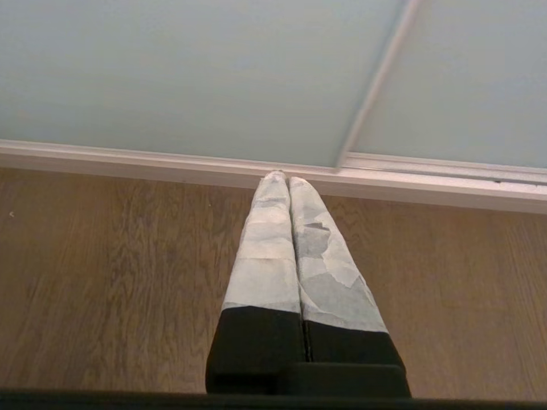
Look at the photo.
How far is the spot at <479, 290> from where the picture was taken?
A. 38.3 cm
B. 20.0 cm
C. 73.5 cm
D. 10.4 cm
C
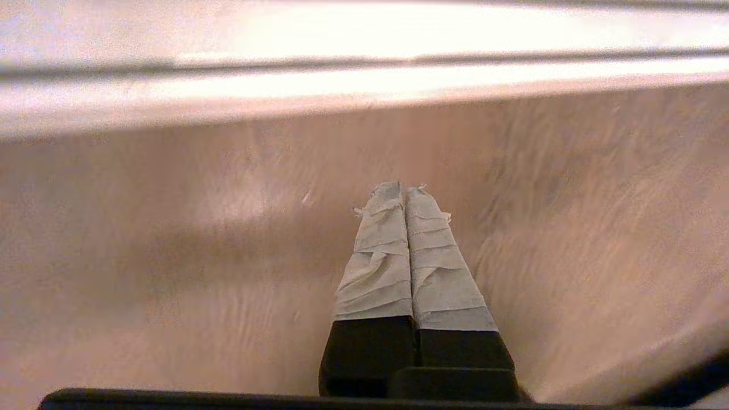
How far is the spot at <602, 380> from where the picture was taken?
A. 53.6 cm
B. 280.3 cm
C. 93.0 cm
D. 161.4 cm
C
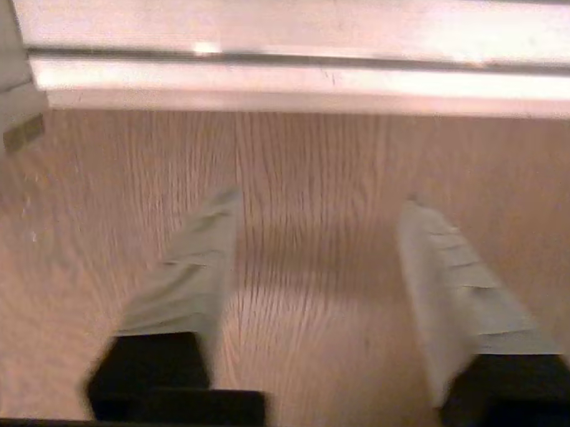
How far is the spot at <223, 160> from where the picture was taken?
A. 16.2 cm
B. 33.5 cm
B
